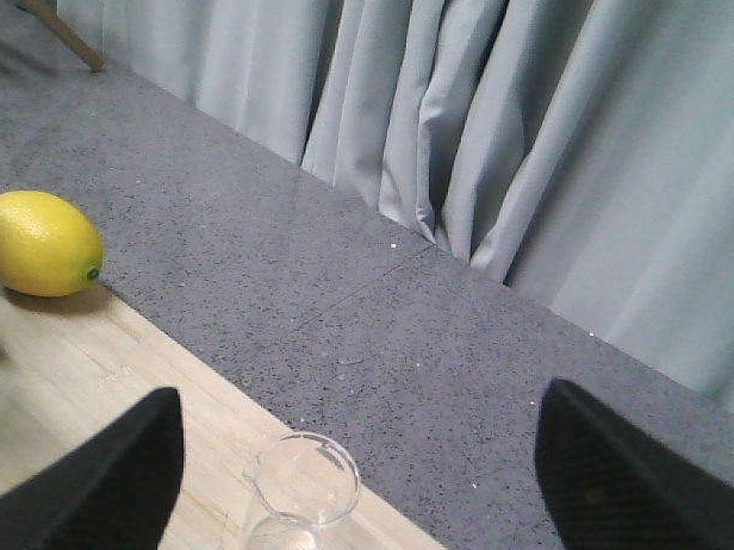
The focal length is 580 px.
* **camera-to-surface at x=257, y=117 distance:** 733 millimeters
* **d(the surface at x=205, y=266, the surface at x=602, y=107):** 382 millimeters
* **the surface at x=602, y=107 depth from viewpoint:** 531 millimeters
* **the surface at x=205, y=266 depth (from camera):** 503 millimeters
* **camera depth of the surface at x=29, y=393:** 332 millimeters
